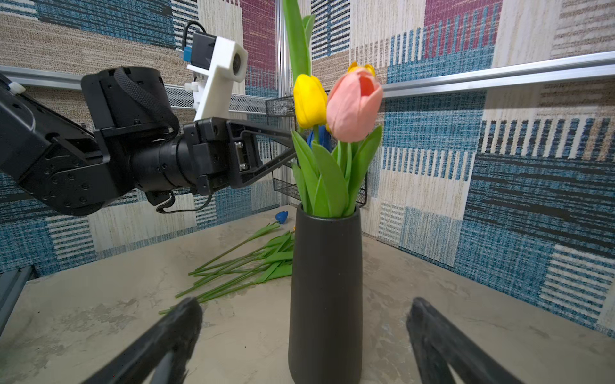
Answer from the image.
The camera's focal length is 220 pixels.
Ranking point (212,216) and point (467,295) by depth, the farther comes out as point (212,216).
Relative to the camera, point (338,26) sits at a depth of 63.9 cm.
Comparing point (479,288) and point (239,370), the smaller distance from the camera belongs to point (239,370).
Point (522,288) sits 43.4 cm from the camera.
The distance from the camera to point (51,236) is 52.7 cm.
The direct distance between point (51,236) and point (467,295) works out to 94.3 cm.
